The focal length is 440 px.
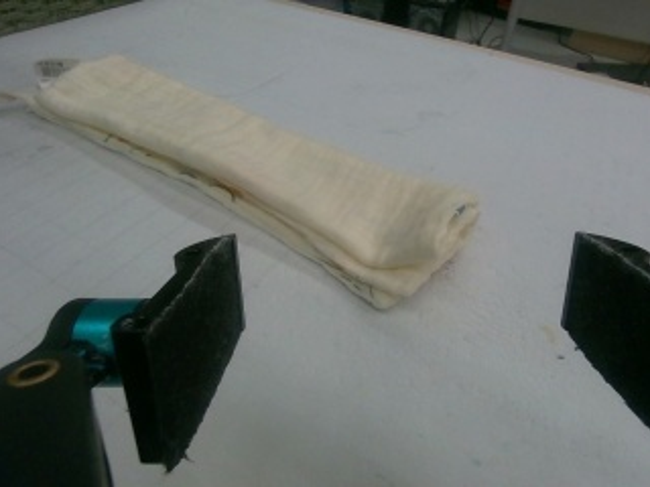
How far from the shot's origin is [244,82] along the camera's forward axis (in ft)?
1.202

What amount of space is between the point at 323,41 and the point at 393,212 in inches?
11.25

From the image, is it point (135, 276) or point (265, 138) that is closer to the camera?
point (135, 276)

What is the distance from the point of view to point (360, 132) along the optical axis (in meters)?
0.310

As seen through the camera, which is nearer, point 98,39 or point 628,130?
point 628,130

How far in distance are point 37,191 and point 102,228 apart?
5.5 cm

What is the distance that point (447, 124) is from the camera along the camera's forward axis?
32.0cm

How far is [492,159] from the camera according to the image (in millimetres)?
287

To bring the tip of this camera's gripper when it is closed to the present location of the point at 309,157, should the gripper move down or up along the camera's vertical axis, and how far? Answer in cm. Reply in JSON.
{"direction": "up", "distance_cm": 5.6}

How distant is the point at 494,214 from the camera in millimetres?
246

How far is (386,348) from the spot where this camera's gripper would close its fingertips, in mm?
81

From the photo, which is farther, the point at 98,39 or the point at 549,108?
the point at 98,39

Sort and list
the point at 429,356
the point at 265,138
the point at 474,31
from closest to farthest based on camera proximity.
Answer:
the point at 429,356 < the point at 265,138 < the point at 474,31

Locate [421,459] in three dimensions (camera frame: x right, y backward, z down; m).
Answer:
(0.034, -0.150, 0.075)

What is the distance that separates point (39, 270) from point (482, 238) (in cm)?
21.8

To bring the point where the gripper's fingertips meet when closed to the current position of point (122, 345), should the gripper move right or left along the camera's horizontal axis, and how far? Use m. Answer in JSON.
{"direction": "left", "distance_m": 0.046}

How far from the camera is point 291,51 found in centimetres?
41.7

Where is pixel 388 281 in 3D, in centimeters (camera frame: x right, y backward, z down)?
(2.8, -19.1, 1.6)

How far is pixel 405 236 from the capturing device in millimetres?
197

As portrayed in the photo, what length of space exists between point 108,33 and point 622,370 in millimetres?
504

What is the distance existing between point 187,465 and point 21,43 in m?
0.436

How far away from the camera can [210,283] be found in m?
0.087

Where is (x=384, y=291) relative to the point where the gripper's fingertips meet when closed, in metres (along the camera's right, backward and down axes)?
(0.009, -0.080, 0.014)

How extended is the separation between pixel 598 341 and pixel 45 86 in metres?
0.357

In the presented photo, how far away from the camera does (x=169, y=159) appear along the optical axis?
0.263m

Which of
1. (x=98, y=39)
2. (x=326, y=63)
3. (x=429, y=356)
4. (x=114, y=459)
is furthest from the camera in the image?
(x=98, y=39)

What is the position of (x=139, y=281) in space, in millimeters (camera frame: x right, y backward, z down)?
(-85, -210, 17)
